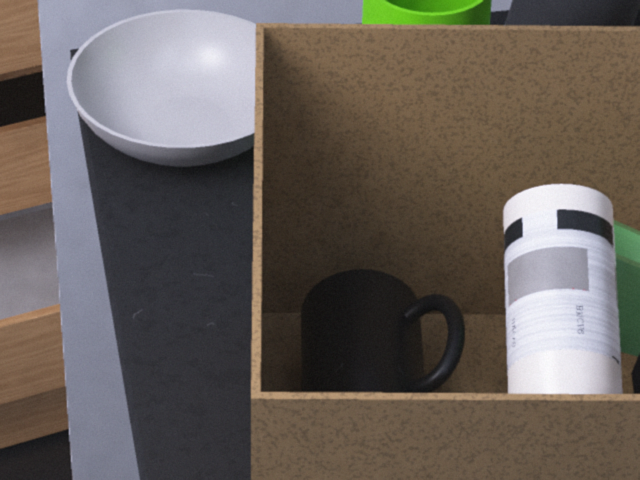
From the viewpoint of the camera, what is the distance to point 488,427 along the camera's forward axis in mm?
1046

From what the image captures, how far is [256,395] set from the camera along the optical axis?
1.033 metres

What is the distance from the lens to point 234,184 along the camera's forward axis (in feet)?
4.912

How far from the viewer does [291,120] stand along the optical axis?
1.299m

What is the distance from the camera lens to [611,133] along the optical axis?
130.8cm

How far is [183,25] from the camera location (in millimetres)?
1573

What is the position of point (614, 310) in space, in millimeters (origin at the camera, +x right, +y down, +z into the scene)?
(153, 37, 1163)

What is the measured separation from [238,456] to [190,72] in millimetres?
365

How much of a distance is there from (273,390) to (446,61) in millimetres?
228

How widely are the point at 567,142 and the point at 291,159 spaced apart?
6.39 inches

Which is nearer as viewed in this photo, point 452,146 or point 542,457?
point 542,457

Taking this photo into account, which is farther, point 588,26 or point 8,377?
point 8,377

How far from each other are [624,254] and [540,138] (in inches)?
3.29

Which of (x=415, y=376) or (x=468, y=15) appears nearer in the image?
(x=415, y=376)

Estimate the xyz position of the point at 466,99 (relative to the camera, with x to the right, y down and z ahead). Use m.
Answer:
(0.084, -0.081, 1.291)

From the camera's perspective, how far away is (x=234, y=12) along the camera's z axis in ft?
6.139

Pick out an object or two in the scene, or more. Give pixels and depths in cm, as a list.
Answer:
- bottle [561, 292]: 115.2 cm

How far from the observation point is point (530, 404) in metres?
1.036
